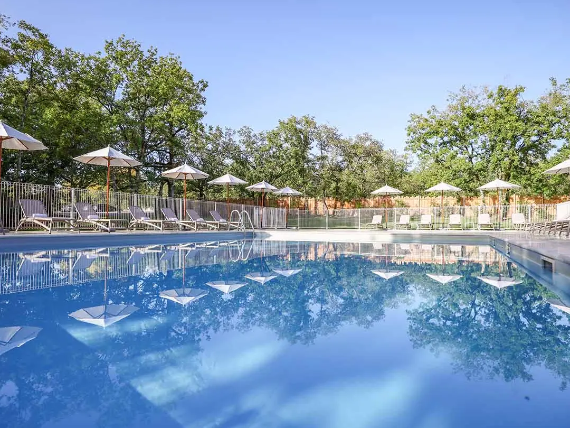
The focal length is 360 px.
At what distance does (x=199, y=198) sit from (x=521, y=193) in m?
21.2

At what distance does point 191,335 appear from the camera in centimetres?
275

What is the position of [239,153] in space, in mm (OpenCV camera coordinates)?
(-3138, -4169, 25066)

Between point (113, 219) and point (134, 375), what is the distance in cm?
1182

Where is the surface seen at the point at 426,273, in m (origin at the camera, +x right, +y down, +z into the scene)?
(2.37, 1.01, 6.23)

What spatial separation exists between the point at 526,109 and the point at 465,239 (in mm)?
14002

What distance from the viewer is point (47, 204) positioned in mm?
12518

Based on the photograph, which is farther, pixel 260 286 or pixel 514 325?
pixel 260 286

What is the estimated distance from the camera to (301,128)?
25691 millimetres

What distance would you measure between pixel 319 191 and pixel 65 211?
1852 centimetres

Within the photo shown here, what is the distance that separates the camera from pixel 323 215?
24.3 m

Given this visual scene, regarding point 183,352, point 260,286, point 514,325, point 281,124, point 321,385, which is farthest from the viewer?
point 281,124

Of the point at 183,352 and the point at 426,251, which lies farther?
the point at 426,251

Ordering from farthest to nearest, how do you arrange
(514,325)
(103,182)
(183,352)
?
(103,182) → (514,325) → (183,352)

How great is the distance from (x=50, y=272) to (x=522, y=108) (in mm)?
27209

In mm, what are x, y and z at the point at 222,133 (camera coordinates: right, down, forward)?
(-4249, -5483, 24709)

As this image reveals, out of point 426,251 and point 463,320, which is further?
point 426,251

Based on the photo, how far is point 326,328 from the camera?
310 centimetres

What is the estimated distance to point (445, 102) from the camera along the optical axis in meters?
26.0

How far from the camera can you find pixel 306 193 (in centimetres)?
2777

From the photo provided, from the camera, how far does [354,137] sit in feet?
98.8

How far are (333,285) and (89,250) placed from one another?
7280 millimetres

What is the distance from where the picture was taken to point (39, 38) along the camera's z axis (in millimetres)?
16812
